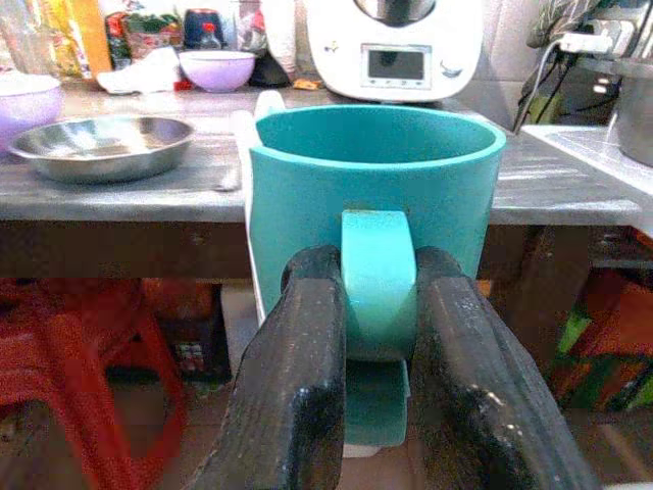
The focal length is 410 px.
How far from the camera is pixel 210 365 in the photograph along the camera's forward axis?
1.07m

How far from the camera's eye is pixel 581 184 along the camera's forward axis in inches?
16.63

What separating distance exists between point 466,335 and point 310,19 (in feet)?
2.47

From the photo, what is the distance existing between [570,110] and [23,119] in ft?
3.20

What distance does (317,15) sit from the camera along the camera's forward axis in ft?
2.33

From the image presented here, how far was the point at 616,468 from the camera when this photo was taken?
88.8cm

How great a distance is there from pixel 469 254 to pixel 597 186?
0.39m

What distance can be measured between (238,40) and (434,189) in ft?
2.99

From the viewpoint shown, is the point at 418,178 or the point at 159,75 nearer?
the point at 418,178

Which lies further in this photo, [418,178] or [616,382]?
[616,382]

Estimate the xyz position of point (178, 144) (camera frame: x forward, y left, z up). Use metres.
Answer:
(0.372, 0.135, 0.084)

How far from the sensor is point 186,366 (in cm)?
105.7

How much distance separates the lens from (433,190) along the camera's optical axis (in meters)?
0.09

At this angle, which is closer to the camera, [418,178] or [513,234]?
[418,178]

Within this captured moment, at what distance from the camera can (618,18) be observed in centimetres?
69.4

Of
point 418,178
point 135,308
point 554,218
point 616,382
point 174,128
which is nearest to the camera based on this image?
point 418,178

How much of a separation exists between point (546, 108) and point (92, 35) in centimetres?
90.0

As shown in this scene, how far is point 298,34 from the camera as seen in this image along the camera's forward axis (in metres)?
0.87

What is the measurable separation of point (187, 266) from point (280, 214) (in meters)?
0.32

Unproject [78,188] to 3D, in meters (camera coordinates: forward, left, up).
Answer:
(0.361, 0.219, 0.043)

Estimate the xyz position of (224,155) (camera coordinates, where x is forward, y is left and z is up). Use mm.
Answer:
(449, 111, 89)

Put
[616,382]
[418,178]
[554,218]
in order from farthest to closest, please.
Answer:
[616,382]
[554,218]
[418,178]

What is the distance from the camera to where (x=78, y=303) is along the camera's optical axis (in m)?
0.62
